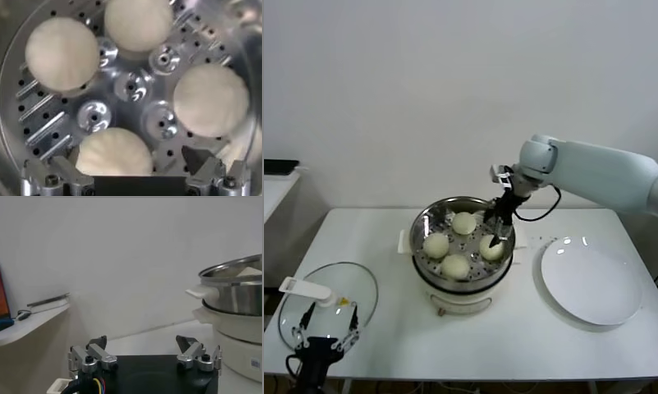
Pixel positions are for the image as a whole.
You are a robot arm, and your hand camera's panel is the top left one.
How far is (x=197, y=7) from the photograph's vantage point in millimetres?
317

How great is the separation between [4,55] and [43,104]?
0.217ft

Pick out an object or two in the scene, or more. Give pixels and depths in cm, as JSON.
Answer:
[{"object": "others", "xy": [138, 16], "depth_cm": 27.6}]

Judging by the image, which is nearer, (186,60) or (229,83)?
(229,83)

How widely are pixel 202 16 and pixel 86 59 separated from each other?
14.8cm

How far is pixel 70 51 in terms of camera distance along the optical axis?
253 millimetres

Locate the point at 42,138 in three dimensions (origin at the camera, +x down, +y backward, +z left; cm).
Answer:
(4.1, -27.4, 9.0)

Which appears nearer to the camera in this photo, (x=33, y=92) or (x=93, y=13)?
(x=33, y=92)

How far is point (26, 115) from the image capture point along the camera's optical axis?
0.908 ft

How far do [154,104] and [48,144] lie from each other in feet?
0.386

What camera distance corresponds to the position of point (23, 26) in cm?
29.2

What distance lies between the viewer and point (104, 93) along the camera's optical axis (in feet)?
0.956

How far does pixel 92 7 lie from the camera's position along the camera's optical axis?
1.022 feet

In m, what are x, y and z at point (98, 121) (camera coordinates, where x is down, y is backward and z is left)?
(0.025, -0.284, 0.035)

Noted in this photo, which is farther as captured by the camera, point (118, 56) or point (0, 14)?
point (118, 56)

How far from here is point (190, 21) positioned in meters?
0.316

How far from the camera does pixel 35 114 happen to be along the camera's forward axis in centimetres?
27.8

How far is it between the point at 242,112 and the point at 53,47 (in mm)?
190
